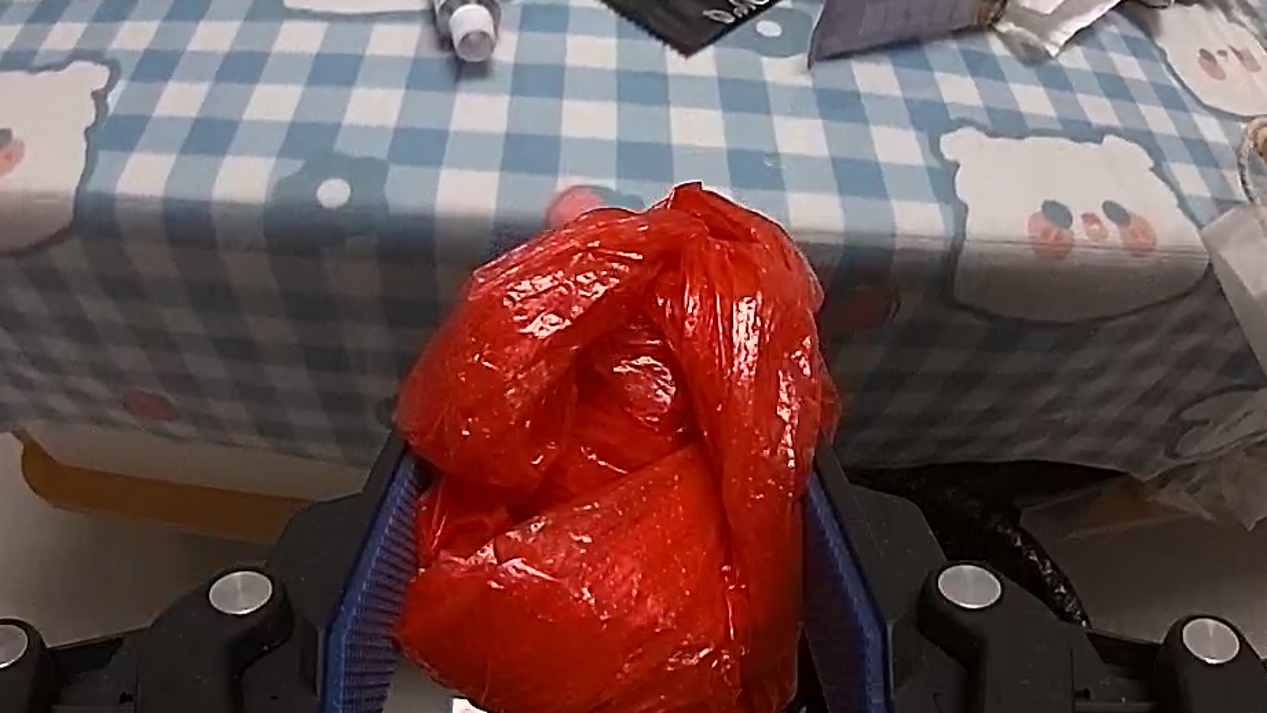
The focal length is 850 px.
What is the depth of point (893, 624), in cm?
6.9
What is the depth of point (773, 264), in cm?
11.9
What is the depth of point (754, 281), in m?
0.114
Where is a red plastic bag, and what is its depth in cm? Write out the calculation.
Location: (619, 405)
Endpoints: (411, 444), (798, 502)
Size in the image = sqrt((798 - 411)^2 + (502 - 444)^2) = 391 px
True size: about 4.6 cm
Distance from the camera = focal length * true size / size in the image = 850 * 4.6 / 391 = 10.0 cm
